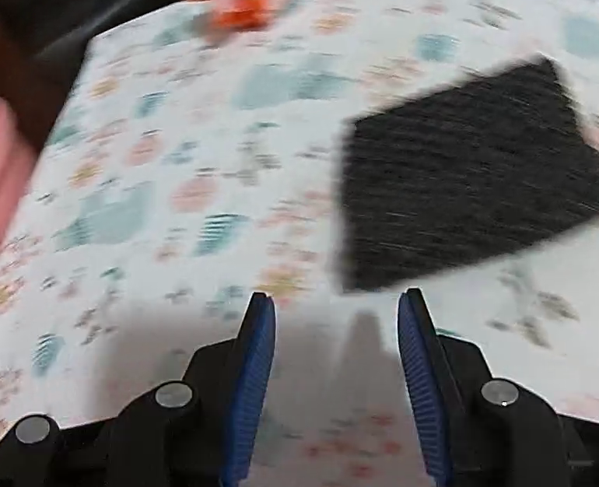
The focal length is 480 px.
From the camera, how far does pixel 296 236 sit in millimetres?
192

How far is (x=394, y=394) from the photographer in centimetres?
14.4

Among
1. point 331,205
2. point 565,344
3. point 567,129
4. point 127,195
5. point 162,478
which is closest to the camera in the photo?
point 162,478

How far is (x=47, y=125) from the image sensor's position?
103.8 cm

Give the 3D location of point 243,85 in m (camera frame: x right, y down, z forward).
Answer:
(-0.033, -0.088, 0.260)

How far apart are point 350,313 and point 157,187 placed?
129 mm

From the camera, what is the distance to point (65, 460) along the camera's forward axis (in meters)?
0.071

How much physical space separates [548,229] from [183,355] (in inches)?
5.52

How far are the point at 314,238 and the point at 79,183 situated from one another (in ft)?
0.545

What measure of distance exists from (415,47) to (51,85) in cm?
103.5

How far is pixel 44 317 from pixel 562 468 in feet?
0.773

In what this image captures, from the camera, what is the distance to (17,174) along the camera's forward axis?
11.11 inches

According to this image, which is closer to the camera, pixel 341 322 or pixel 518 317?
pixel 518 317

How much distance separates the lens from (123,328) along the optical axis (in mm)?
200

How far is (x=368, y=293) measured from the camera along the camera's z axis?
0.546ft

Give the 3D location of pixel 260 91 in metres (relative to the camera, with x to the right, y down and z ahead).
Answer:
(-0.022, -0.082, 0.252)

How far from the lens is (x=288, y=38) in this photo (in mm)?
269

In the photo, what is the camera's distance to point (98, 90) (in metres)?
0.317

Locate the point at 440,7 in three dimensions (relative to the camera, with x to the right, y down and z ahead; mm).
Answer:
(78, -130, 235)

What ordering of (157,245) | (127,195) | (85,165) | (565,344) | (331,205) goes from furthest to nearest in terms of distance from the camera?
(85,165) → (127,195) → (157,245) → (331,205) → (565,344)

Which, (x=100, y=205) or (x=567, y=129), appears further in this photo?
(x=100, y=205)

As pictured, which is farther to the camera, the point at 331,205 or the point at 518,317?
the point at 331,205

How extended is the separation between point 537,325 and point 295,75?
7.06 inches
